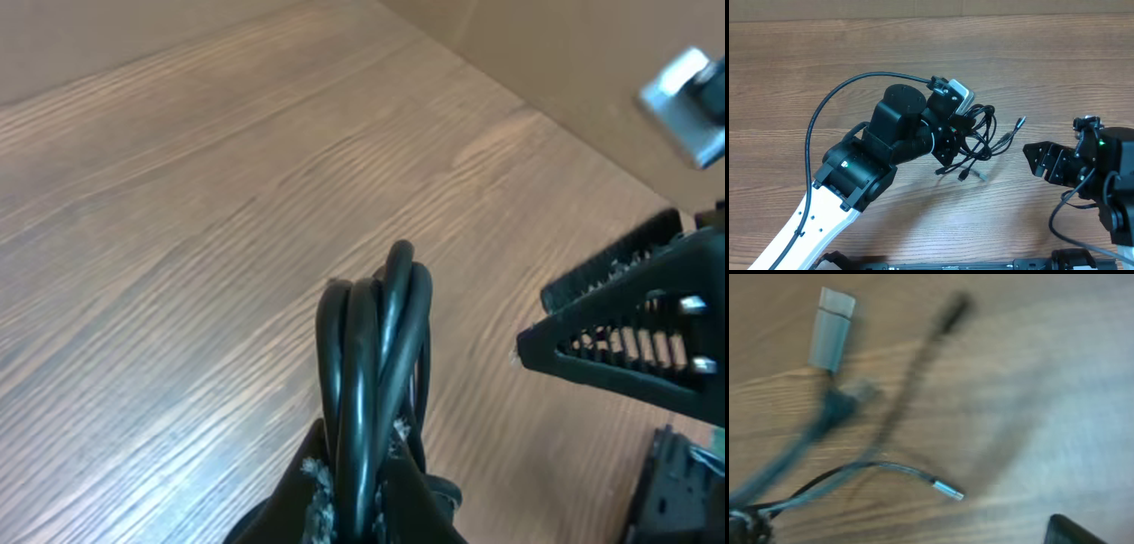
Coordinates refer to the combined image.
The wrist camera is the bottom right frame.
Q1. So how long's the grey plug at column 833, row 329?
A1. 9.7 centimeters or so.

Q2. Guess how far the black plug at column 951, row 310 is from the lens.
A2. About 36.9 centimeters from the camera.

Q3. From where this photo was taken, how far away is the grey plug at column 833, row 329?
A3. That's 44.4 centimeters.

